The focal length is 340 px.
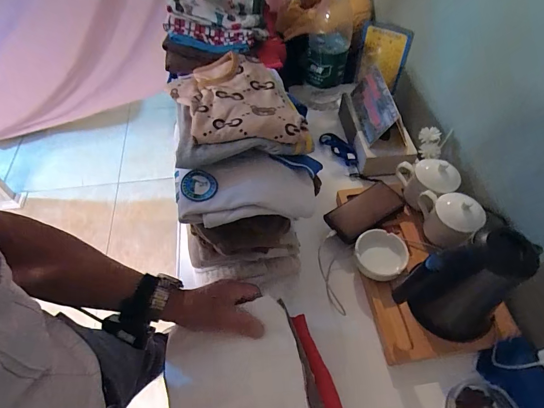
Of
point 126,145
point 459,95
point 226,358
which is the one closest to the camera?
point 226,358

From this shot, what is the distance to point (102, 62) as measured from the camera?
121.7cm

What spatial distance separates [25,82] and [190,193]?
1.141m

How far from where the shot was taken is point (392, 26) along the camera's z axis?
878mm

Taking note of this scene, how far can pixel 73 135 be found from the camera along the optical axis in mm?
1857

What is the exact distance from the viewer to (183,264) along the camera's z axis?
721 millimetres

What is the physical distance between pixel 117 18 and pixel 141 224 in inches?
35.29

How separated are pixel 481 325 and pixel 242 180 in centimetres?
46.9

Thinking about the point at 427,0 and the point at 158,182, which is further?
the point at 158,182

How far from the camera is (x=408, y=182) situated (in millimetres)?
755

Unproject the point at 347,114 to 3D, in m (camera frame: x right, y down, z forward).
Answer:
(0.202, -0.238, 0.901)

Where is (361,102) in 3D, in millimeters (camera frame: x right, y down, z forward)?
(220, -250, 833)

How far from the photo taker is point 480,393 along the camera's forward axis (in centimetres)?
55.0

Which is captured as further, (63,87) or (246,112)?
(63,87)

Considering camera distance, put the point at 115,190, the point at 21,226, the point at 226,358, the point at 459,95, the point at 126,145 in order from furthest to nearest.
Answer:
the point at 126,145
the point at 115,190
the point at 459,95
the point at 226,358
the point at 21,226

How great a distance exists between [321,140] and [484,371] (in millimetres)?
616

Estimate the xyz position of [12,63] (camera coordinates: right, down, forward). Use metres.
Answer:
(-0.889, -0.482, 1.161)

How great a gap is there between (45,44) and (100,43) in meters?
0.177

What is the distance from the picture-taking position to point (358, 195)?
75.6cm

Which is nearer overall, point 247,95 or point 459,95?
point 247,95

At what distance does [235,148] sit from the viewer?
0.491m

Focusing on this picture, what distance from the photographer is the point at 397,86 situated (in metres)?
1.002

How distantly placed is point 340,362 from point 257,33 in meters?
0.749
